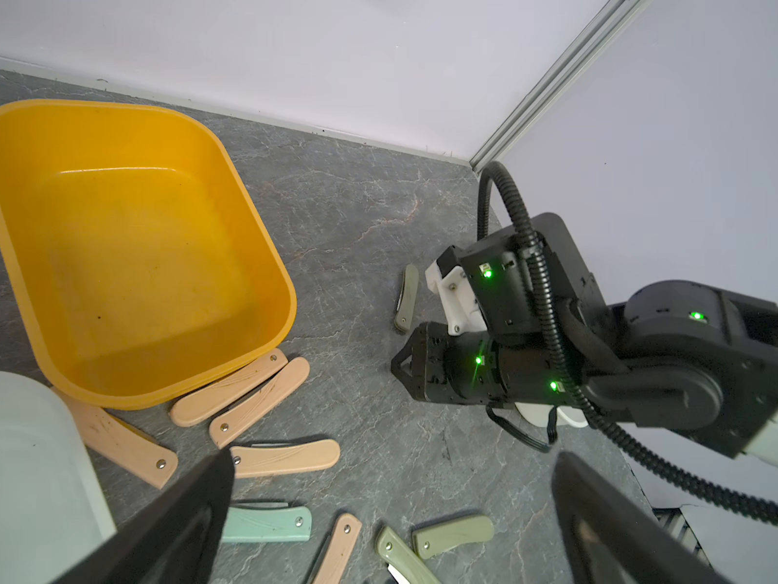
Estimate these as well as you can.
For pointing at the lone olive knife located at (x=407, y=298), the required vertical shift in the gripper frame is down.
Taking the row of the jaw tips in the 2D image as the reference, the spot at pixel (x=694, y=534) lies below it.
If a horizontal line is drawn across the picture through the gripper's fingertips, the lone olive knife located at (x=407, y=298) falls above it.
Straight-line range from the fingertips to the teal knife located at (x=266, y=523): 0.218 m.
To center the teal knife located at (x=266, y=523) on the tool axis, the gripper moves 0.090 m to the left and 0.178 m down.
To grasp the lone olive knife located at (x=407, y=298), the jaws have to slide right.
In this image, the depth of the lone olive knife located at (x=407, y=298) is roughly 0.449 m.
